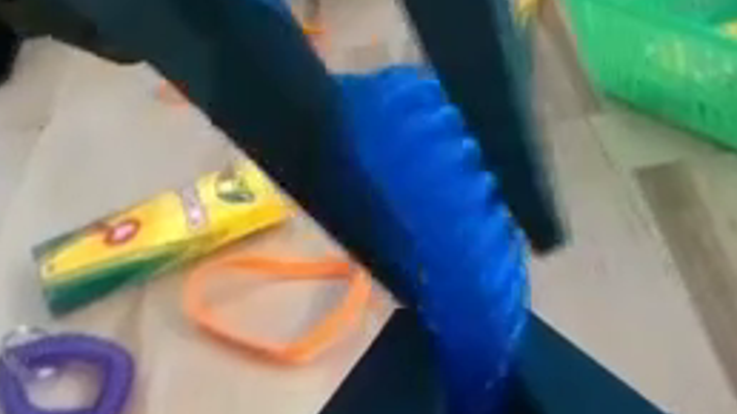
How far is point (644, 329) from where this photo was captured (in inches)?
11.57

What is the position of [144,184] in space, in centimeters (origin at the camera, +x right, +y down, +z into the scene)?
(-9.8, -1.0, 41.0)

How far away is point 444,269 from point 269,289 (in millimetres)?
246

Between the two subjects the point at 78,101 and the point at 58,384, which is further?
the point at 78,101

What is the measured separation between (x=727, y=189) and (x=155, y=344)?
8.44 inches

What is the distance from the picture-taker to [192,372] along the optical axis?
31.6 centimetres

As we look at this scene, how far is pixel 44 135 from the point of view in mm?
458

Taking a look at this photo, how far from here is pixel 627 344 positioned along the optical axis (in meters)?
0.291

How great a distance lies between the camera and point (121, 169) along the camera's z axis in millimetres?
422

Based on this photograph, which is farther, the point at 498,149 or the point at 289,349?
the point at 289,349

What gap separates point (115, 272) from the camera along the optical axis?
349mm

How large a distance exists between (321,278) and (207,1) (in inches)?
9.02

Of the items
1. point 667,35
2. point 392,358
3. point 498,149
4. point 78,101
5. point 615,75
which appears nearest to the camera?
point 392,358

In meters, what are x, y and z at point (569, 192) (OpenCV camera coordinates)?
(0.077, -0.006, 0.352)

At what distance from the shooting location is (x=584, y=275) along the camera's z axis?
31.8 cm

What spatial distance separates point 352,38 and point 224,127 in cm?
37.0

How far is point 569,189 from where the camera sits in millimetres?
354
